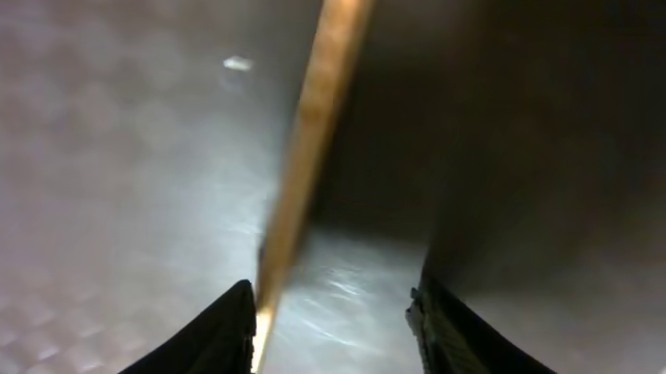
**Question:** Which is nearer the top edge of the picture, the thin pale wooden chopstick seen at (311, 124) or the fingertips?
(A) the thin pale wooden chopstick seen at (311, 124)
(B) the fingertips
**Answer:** (A) the thin pale wooden chopstick seen at (311, 124)

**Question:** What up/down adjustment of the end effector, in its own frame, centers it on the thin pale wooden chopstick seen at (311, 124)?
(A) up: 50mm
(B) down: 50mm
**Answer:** (A) up: 50mm

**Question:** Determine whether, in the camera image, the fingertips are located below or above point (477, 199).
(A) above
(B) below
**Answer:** (B) below

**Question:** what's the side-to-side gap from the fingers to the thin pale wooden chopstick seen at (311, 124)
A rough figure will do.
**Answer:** left: 5mm

